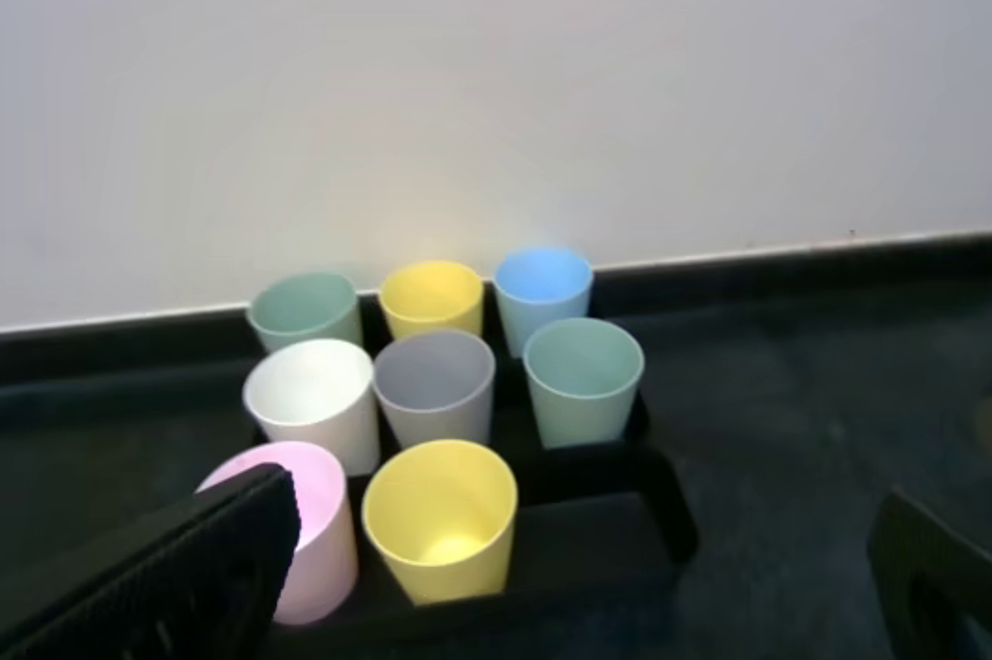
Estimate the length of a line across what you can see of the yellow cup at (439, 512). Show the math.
Real size ≈ 8.2 cm
Opposite edges: (439, 440), (439, 602)
Size in pixels = 602 - 440 = 162 px
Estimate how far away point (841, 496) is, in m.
0.411
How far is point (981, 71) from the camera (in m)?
0.480
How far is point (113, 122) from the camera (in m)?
0.393
